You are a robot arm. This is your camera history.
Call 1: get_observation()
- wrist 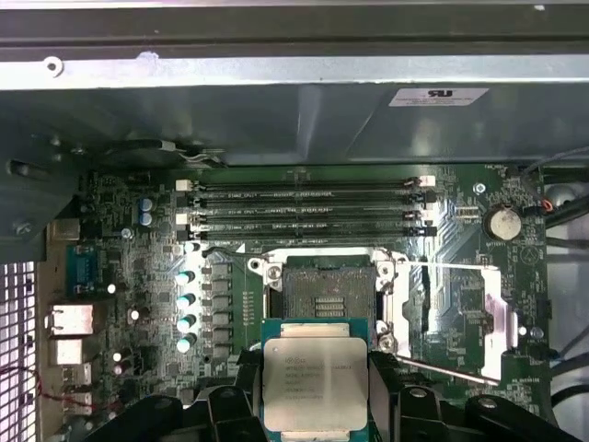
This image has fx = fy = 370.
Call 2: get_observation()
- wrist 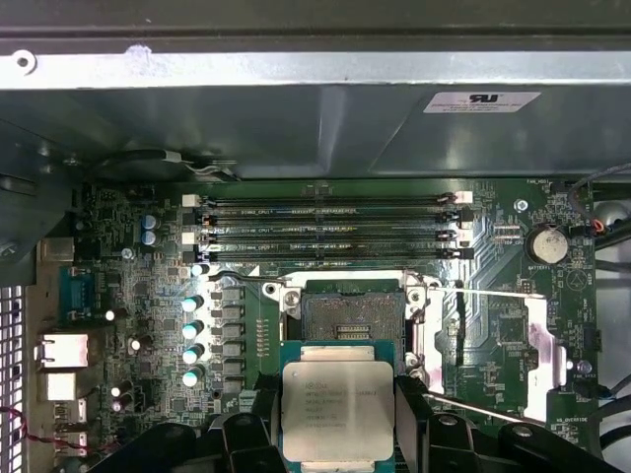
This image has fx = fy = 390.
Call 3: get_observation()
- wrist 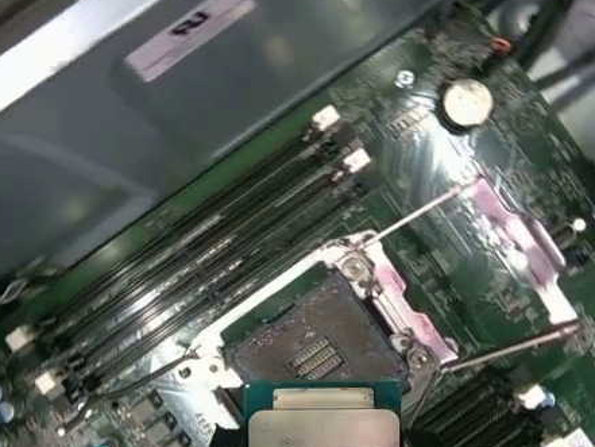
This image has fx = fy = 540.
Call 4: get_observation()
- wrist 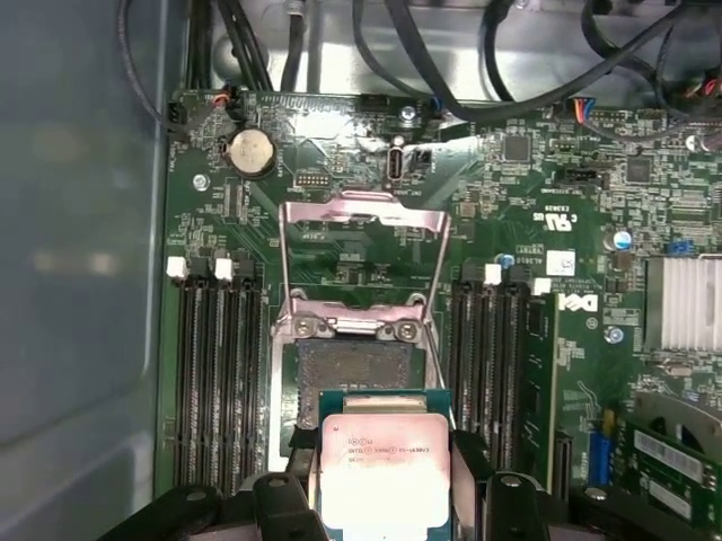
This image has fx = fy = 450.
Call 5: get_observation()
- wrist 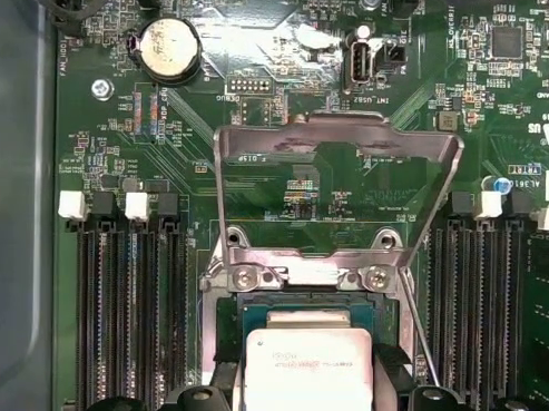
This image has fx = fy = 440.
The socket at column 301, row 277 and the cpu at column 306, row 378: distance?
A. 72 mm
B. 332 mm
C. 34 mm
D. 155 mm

C.

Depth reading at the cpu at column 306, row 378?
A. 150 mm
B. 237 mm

A.

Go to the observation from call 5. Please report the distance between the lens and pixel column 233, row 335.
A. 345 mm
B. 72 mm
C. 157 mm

C.

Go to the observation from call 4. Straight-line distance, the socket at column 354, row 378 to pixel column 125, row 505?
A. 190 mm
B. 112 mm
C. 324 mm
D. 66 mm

B.

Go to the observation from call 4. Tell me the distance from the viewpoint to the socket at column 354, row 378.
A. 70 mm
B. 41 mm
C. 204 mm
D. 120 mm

C.

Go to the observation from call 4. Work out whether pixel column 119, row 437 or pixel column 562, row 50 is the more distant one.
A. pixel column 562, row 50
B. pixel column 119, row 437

A.

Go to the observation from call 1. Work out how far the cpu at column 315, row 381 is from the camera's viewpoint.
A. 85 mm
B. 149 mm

B.

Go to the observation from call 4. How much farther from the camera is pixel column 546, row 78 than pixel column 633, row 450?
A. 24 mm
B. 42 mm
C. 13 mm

B.

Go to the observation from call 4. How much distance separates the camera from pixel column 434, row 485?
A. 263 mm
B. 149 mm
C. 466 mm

B.

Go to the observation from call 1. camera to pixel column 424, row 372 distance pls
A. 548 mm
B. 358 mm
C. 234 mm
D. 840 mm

C.

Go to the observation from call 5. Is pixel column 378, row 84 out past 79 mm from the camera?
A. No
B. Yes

B.

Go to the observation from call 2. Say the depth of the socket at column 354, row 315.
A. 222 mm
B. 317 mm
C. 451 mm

A.

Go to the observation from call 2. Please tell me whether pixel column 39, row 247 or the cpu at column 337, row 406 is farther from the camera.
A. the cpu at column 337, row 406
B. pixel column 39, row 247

B.

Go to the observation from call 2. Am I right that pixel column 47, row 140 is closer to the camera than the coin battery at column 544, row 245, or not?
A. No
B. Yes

B.

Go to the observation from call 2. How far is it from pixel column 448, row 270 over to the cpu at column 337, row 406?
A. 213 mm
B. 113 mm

B.

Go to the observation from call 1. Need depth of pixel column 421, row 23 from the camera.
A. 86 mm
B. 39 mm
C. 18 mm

A.

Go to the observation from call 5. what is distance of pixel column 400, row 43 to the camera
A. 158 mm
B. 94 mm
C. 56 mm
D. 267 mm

A.

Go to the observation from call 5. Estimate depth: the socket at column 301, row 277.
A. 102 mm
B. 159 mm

B.

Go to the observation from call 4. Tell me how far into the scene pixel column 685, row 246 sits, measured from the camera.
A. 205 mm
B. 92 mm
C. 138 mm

A.

